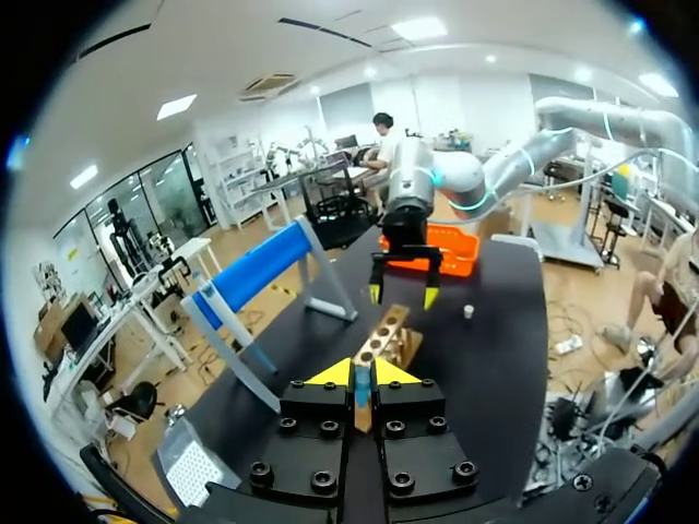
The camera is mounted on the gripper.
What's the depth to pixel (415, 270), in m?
0.699 meters.
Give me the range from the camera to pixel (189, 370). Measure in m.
1.405 meters.
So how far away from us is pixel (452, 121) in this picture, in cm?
396.1 centimeters.
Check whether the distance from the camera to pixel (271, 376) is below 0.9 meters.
Yes.
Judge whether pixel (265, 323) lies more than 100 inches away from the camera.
No.
